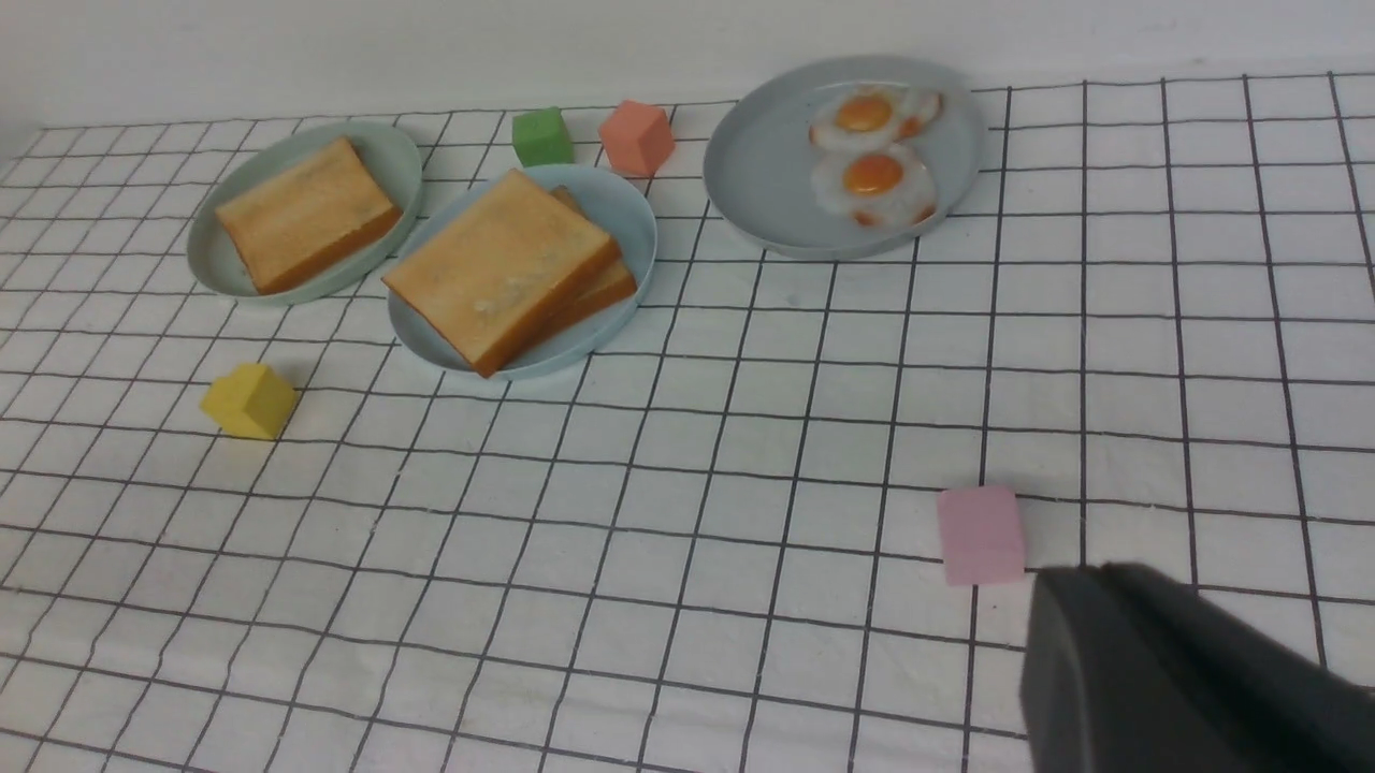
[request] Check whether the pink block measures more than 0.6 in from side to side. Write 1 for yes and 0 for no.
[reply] 1
